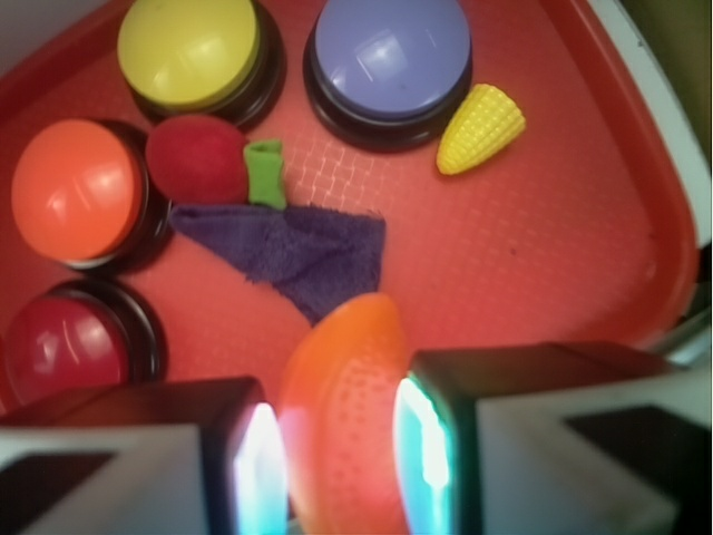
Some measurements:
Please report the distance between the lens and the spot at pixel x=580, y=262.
Approximately 19.6 cm.

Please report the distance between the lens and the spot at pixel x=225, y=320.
Approximately 20.0 cm.

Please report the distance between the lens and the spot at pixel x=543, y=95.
Approximately 19.3 cm.

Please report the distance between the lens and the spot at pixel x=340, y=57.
Approximately 16.2 cm.

